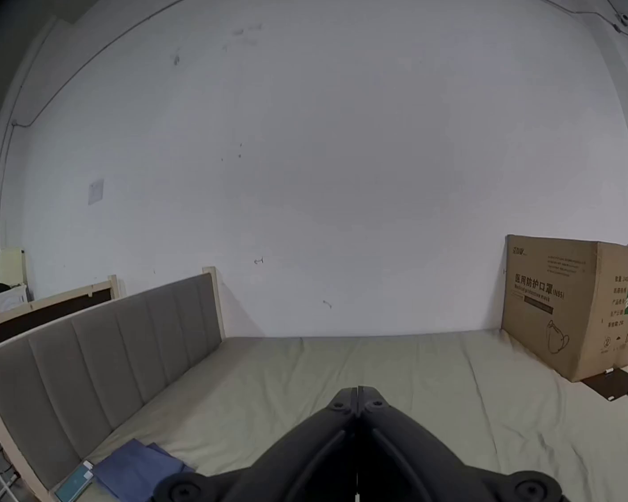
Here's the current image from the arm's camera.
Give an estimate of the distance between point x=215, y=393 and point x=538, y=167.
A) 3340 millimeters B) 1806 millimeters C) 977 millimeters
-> B)
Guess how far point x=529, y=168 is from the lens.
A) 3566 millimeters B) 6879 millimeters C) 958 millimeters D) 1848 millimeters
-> C)
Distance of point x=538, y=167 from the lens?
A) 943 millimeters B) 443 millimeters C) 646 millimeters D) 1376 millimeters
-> A)
